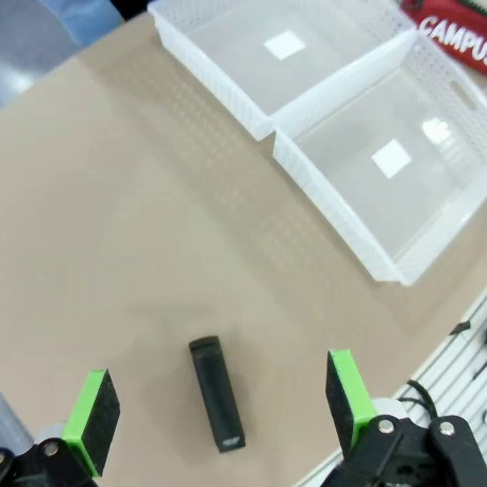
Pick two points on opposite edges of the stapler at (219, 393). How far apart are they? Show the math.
Real size ≈ 3.0 cm
Edge pixels: (203, 398), (232, 390)
Size in the image = √((232 − 203)² + (398 − 390)²) = 30 px
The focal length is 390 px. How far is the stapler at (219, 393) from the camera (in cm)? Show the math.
Depth = focal length × real size / size in the image = 390 × 3.0 / 30 = 39.0 cm
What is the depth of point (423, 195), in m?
0.426
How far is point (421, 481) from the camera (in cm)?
8.1
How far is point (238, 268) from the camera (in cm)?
41.8
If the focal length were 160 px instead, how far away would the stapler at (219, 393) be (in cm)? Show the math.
Depth = focal length × real size / size in the image = 160 × 3.0 / 30 = 16.0 cm
